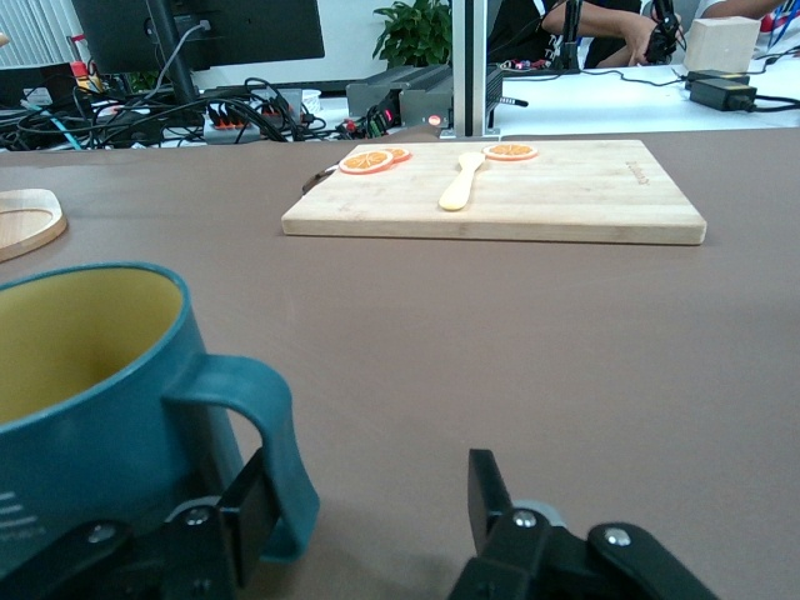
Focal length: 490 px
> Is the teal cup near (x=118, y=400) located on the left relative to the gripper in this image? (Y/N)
Y.
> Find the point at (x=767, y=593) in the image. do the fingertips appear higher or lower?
Higher.
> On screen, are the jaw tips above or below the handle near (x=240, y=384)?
Below.
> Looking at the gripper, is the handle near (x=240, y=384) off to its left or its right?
Left.
